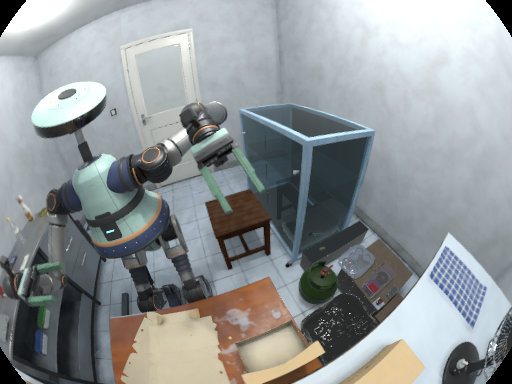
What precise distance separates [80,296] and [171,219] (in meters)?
1.301

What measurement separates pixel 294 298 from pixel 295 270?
237 millimetres

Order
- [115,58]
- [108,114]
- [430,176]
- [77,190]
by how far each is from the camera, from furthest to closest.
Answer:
1. [108,114]
2. [115,58]
3. [430,176]
4. [77,190]

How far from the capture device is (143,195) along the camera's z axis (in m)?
0.563

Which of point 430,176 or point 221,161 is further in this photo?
point 430,176

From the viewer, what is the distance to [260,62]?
1.998 meters

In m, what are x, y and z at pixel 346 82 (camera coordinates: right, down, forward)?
(0.823, -0.995, 1.285)

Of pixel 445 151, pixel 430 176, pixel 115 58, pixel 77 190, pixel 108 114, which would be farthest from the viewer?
pixel 108 114

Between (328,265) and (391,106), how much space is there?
1341 mm

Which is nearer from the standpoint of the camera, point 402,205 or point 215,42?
point 402,205

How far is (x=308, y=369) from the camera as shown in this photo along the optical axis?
0.352 metres

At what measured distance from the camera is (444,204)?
75.7 centimetres

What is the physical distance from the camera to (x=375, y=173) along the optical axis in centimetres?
134.8

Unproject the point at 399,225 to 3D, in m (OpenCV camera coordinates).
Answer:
(1.240, 0.289, 1.195)

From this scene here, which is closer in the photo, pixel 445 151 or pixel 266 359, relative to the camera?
pixel 266 359

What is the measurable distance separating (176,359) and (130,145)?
7.795ft

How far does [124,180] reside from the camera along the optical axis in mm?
436

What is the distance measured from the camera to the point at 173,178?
2.432 meters

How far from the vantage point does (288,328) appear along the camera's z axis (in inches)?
17.83

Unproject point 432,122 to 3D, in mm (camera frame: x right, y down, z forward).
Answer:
(1158, -456, 711)

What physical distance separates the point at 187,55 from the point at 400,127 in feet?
7.599

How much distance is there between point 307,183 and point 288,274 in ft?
2.562

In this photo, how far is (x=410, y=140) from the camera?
92.9 centimetres
